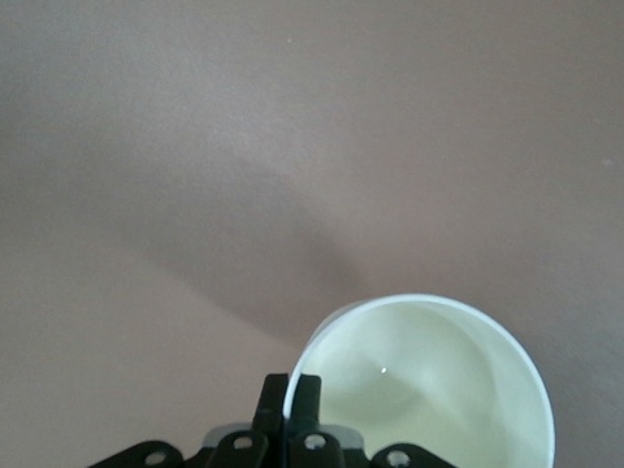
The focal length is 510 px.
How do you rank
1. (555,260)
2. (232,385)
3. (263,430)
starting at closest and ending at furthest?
(263,430) → (555,260) → (232,385)

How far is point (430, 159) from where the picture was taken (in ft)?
0.865

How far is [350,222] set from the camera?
0.270 m

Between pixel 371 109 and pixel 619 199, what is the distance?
13.6 centimetres

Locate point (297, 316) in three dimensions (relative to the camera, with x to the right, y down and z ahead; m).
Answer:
(-0.008, 0.045, 0.276)

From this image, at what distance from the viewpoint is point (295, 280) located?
0.902 feet

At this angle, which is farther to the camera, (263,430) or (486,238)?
(486,238)

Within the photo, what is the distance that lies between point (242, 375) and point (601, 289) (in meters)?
0.197

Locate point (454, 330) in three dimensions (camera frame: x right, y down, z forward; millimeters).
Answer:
(55, 37, 192)

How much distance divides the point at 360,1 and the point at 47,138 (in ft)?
0.621

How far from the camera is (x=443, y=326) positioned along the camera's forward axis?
197 mm

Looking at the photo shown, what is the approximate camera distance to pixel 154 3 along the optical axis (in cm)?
27.5

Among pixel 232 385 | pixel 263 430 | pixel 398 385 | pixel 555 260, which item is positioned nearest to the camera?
pixel 263 430

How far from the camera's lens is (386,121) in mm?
265

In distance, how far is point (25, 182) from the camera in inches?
11.38

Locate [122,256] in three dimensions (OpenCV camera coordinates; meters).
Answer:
(-0.106, 0.013, 0.285)

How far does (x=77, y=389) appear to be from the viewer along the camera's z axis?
0.292 meters

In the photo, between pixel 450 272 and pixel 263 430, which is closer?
pixel 263 430

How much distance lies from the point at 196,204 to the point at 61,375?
0.420ft

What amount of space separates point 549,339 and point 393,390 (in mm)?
105

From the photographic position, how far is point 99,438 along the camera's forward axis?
293mm

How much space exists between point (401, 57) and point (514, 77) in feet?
0.194
